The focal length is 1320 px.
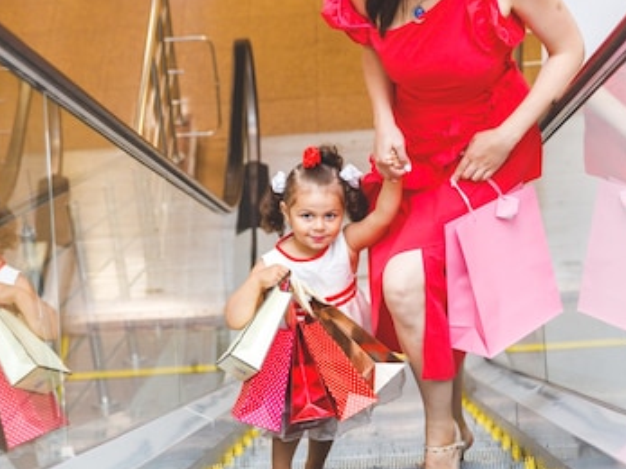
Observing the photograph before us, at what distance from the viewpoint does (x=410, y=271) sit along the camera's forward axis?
11.4 ft

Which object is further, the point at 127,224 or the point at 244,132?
the point at 244,132

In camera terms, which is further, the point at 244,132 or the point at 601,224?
the point at 244,132

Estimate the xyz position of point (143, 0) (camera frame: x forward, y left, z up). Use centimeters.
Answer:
(1039, 132, 182)

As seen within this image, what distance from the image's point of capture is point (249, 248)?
7663 millimetres

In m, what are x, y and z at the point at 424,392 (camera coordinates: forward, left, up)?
(3.57, -0.30, -0.43)

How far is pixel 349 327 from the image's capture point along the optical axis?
367 cm

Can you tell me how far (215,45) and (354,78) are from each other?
112cm

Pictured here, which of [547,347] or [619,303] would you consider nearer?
[619,303]

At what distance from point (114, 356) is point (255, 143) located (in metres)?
3.36

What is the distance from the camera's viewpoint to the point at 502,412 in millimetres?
4803

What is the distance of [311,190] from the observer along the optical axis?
3654 mm

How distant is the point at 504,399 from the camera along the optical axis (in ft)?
15.6

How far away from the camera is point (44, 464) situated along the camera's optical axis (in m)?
3.07

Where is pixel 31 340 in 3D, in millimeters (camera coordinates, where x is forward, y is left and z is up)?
(3449, 726, -273)

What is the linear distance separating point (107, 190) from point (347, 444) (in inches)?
58.7

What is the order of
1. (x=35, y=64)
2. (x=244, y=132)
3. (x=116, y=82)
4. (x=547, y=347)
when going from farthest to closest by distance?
1. (x=116, y=82)
2. (x=244, y=132)
3. (x=547, y=347)
4. (x=35, y=64)

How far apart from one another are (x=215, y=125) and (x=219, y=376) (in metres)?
3.87

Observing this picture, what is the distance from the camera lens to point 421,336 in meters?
3.51

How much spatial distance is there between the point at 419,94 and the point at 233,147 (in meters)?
3.87

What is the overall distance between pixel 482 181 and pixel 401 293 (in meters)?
0.37

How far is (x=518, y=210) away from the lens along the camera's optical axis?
11.4 ft

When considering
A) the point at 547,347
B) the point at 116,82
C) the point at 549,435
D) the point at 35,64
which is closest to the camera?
the point at 35,64
